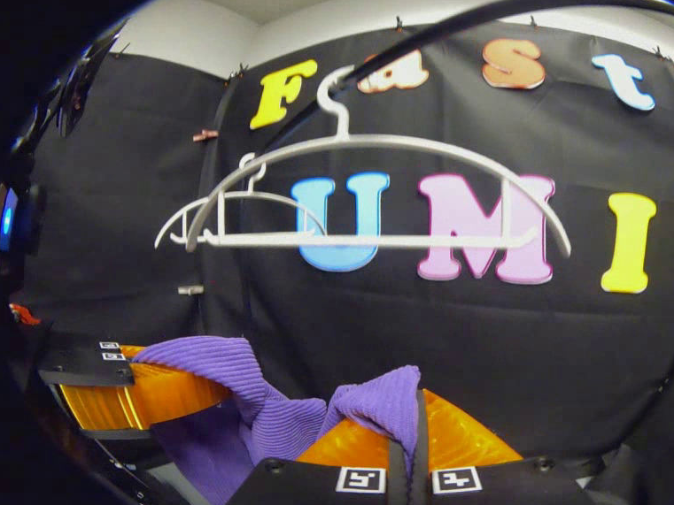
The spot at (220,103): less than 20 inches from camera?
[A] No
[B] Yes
A
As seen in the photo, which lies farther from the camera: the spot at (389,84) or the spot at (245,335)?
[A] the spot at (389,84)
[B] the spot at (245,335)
B
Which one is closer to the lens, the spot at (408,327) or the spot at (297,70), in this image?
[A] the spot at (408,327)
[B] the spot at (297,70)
A
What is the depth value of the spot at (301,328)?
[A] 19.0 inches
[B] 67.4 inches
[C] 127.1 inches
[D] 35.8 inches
D
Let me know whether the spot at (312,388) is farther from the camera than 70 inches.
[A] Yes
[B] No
B
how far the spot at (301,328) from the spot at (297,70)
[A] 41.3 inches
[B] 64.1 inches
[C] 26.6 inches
A
